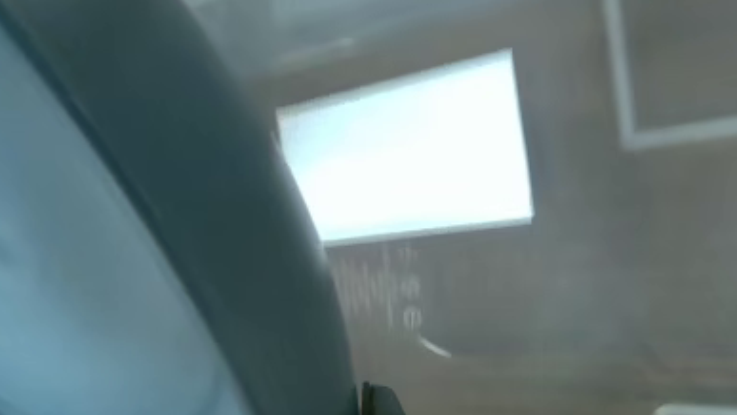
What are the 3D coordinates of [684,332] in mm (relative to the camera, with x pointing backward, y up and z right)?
(-242, -47, 119)

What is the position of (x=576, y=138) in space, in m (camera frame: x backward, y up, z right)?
(-0.258, 0.028, 0.084)

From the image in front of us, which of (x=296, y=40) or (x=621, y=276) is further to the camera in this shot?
(x=296, y=40)

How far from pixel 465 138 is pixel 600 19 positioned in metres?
0.07

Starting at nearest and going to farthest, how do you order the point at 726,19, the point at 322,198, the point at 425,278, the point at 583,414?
the point at 726,19, the point at 583,414, the point at 425,278, the point at 322,198

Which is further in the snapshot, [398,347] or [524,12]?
[398,347]

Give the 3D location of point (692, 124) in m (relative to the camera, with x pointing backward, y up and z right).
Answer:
(-0.240, 0.031, 0.121)

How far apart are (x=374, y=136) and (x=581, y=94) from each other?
0.10 m

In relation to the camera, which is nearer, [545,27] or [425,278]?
[545,27]

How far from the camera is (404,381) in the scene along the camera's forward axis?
295mm

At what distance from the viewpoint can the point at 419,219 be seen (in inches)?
11.40

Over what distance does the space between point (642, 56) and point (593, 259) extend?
3.23 inches

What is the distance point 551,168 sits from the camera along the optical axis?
0.26 meters

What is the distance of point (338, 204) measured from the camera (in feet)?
1.02

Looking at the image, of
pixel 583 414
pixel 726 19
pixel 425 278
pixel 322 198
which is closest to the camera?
pixel 726 19

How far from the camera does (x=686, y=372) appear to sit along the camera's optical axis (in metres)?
0.24

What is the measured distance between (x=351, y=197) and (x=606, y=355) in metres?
0.13

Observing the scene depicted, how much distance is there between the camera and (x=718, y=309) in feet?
0.78

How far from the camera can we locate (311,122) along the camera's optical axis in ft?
1.03

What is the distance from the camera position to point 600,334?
0.839ft

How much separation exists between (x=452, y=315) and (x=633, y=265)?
0.257ft

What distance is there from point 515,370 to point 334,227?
4.24 inches

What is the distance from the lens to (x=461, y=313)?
28.2 centimetres
